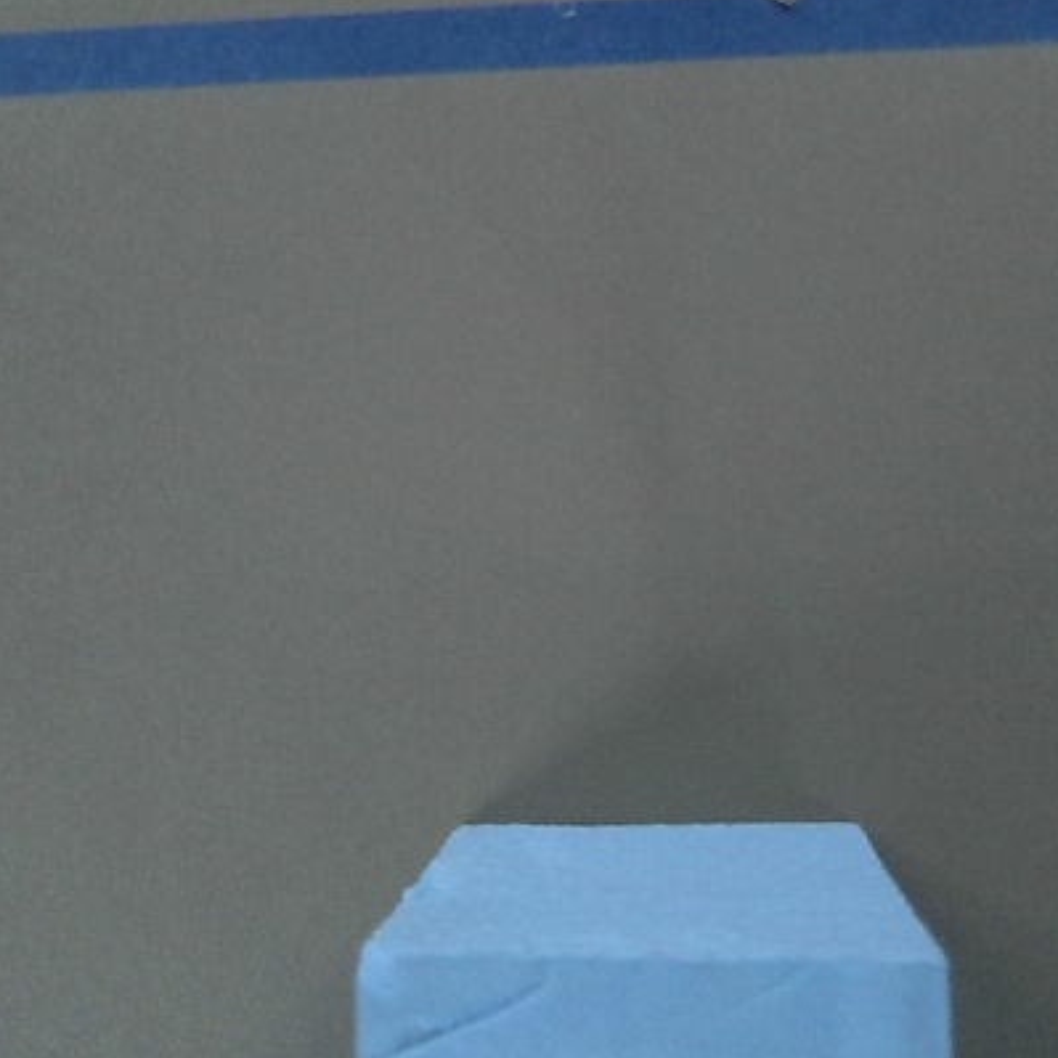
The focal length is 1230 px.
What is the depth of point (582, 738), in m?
0.185
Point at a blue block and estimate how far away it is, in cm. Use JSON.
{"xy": [592, 995], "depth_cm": 12.0}
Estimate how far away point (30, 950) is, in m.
0.191
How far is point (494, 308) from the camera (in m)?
0.185
